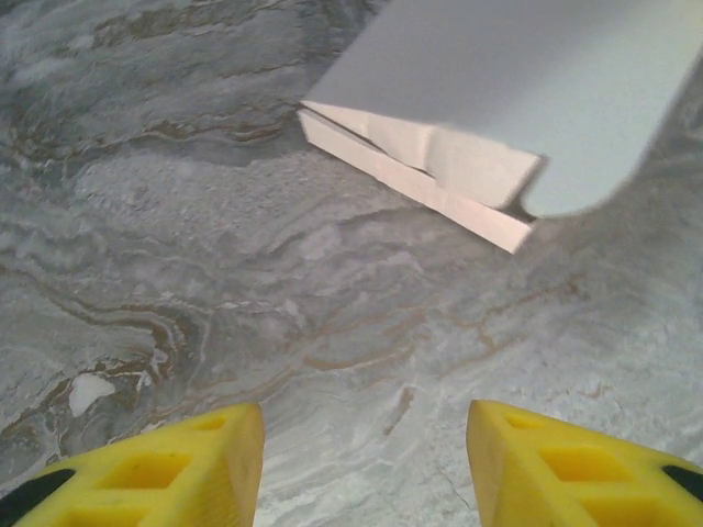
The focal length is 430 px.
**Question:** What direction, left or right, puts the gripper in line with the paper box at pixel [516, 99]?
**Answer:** Right

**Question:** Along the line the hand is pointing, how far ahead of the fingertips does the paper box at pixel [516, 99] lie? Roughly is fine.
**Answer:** 11 centimeters

